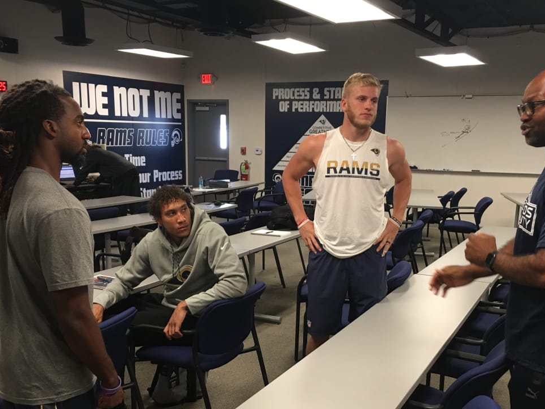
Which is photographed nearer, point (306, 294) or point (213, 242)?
point (213, 242)

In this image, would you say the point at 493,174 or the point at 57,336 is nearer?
the point at 57,336

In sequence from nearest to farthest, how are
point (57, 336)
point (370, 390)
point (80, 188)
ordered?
point (57, 336), point (370, 390), point (80, 188)

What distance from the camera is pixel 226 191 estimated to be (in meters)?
7.17

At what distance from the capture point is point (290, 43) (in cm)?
609

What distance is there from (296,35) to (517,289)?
16.0ft

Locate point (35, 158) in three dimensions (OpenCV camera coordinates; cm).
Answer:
(-59, -12, 122)

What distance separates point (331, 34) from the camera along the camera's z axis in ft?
27.9

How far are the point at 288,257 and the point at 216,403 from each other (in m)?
3.39

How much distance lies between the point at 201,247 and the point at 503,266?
1.55m

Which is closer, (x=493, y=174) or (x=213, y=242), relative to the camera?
(x=213, y=242)

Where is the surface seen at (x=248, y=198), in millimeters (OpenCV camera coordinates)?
(-322, -81, 6453)

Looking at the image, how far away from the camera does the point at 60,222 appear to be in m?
1.16

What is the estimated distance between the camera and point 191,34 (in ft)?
32.2

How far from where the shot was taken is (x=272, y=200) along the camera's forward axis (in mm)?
7563

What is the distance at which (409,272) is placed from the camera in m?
2.80

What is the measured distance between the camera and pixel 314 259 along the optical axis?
7.78 ft

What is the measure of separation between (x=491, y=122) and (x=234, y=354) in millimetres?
6507

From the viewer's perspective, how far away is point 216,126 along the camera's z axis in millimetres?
10009

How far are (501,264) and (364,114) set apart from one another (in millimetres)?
1108

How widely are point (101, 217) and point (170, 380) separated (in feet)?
8.42

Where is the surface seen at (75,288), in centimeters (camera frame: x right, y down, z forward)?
(-48, 21, 119)

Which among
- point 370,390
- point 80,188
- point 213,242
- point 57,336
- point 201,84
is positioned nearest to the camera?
point 57,336
